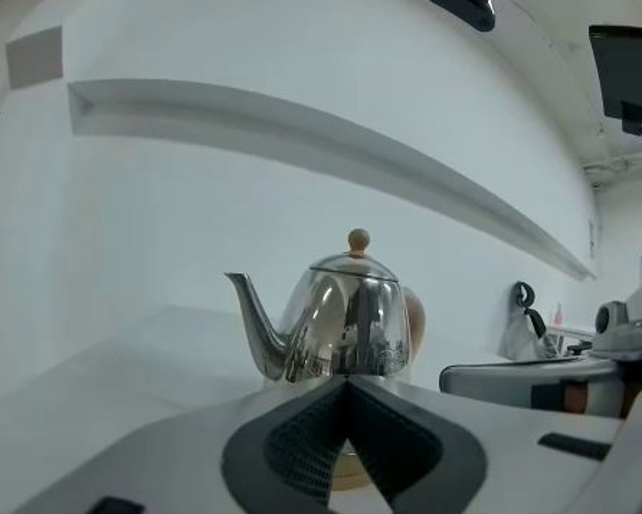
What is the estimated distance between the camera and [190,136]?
714 millimetres

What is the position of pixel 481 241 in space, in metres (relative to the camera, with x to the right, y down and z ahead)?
(0.944, -0.108, 1.094)

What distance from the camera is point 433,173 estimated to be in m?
0.916

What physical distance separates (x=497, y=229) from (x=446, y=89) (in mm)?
896

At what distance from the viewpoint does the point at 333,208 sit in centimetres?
85.5

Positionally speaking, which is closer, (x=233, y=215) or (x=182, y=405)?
(x=182, y=405)

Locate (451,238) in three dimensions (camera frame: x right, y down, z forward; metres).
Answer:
(0.677, -0.107, 1.022)

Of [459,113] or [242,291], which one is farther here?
[459,113]

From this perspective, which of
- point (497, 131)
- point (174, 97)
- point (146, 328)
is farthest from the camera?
point (497, 131)

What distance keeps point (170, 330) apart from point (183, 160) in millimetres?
598

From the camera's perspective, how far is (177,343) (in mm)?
391

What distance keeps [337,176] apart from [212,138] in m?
0.502

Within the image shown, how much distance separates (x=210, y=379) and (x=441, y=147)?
3.655ft

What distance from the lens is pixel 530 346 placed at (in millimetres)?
1078

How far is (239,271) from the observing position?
75.9 cm

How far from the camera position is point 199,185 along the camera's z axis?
72.6 cm

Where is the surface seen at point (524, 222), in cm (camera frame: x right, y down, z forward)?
(135.8, -26.1, 110.9)

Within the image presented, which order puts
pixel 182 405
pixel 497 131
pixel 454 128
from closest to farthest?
1. pixel 182 405
2. pixel 454 128
3. pixel 497 131

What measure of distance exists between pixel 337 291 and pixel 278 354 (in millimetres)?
70

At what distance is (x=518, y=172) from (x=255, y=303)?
1.697 m

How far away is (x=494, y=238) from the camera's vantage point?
113.6 centimetres

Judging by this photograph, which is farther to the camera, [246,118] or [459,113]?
[459,113]

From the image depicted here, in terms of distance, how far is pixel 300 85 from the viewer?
2.199 ft
